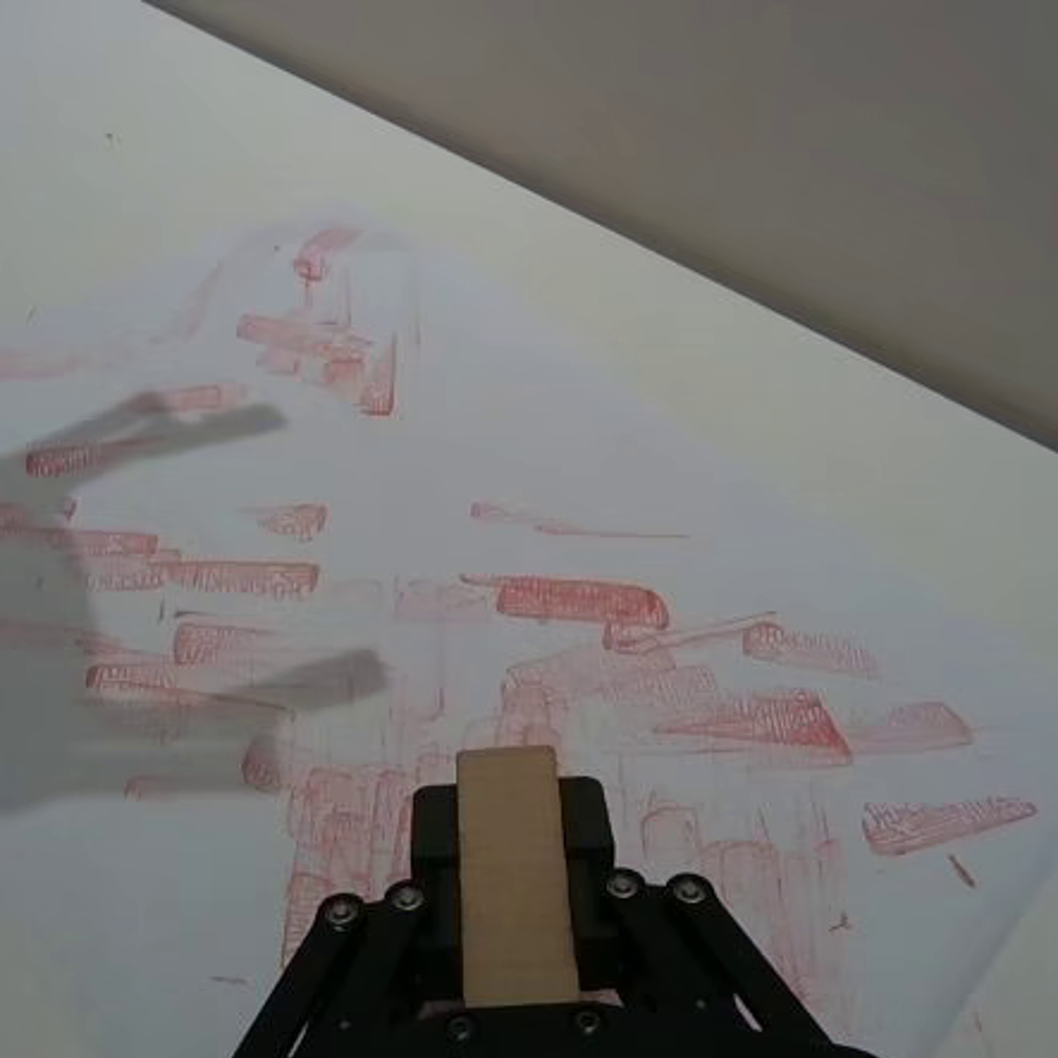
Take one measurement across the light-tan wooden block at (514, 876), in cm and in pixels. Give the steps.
Physical size ≈ 1.7 cm
Endpoints: (459, 881), (566, 872)
Size in pixels = √((566 − 459)² + (881 − 872)²) = 107 px
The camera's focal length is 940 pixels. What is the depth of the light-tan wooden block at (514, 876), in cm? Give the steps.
Depth = focal length × physical size / size in pixels = 940 × 1.7 / 107 = 14.9 cm
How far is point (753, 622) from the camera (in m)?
0.234
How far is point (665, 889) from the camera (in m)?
0.144
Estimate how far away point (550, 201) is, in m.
0.352
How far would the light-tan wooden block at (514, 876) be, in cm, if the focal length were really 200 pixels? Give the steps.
Depth = focal length × physical size / size in pixels = 200 × 1.7 / 107 = 3.2 cm
